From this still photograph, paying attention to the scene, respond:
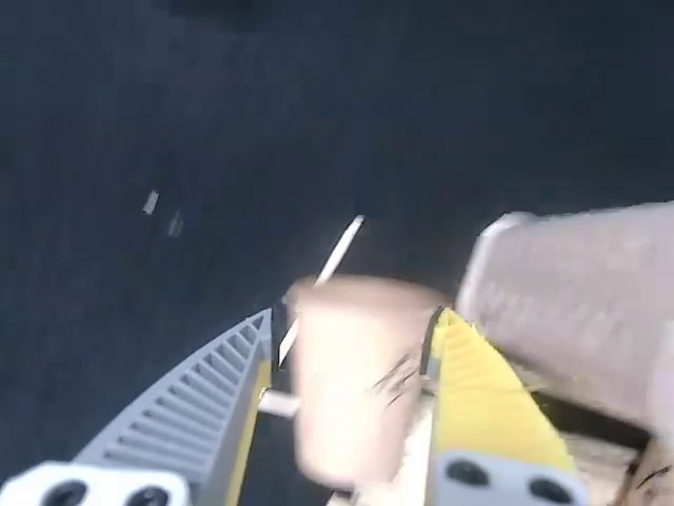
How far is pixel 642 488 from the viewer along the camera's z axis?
10.93 inches

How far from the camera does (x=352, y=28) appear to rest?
0.924 feet

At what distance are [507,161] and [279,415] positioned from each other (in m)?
0.196

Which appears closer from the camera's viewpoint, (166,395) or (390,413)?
(166,395)

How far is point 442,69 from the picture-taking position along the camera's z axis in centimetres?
28.1

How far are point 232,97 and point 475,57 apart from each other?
0.472 feet

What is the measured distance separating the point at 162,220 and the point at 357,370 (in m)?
0.147

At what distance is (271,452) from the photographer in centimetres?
27.5

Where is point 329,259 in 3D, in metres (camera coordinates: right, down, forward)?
(0.002, 0.008, 0.277)

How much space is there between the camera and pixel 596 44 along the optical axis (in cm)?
28.2

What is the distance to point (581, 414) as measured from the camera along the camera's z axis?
27.7 centimetres

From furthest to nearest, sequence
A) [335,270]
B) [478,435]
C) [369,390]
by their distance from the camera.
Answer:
[335,270]
[369,390]
[478,435]

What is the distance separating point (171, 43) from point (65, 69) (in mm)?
62

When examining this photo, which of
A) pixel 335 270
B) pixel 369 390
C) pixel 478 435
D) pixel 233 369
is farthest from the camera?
pixel 335 270

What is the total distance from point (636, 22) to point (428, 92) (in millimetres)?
132

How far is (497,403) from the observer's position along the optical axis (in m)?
0.094

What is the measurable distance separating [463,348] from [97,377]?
234 millimetres

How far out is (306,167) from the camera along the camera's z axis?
278 millimetres

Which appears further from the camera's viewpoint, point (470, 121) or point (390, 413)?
point (470, 121)

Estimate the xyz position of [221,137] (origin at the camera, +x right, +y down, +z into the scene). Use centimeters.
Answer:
(-6.0, -6.3, 27.8)

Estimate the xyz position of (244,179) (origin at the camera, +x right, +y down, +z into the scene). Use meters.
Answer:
(-0.047, -0.039, 0.277)

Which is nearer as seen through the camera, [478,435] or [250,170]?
[478,435]

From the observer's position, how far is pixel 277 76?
280 mm
